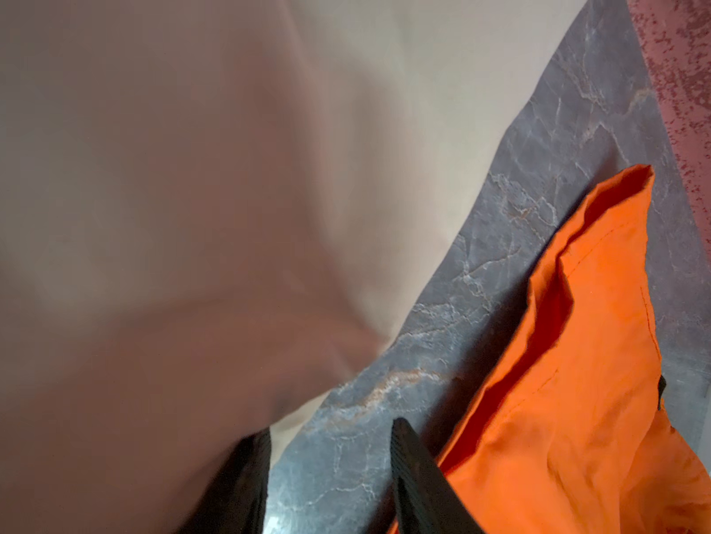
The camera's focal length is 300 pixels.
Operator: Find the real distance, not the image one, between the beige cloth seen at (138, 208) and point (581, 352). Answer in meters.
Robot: 0.263 m.
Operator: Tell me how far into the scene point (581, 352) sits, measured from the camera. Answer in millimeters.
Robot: 218 mm.
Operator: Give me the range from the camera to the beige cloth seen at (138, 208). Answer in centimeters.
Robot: 7.2 cm.
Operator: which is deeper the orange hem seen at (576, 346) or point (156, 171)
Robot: The orange hem seen at (576, 346).
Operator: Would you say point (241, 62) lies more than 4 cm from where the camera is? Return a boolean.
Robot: True
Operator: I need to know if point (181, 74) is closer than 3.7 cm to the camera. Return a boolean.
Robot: False
